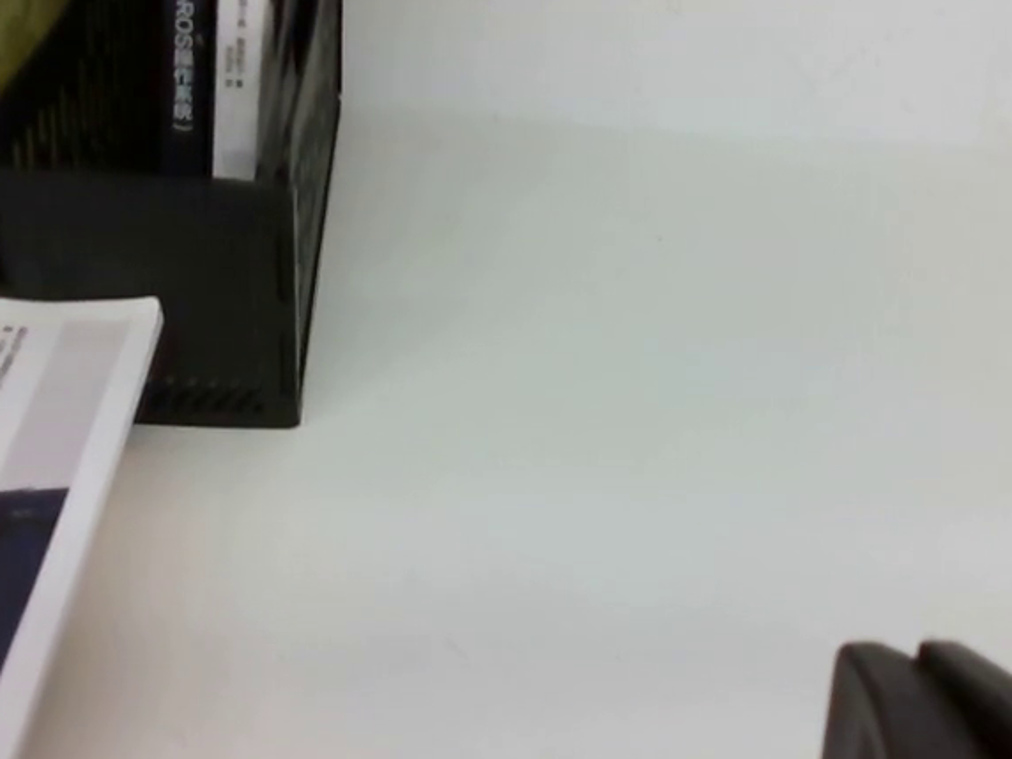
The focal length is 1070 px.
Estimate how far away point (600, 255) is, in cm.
47.7
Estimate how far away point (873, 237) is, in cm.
51.4
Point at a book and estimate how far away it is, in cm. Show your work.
Location: (191, 15)
Edge pixels: (163, 79), (213, 80)
Span in pixels = √((213 − 163)² + (80 − 79)²) = 50 px
Physical span ≈ 1.6 cm
Distance from the camera = focal length × physical span / span in pixels = 1070 × 1.6 / 50 = 34.2 cm
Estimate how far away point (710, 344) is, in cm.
43.7
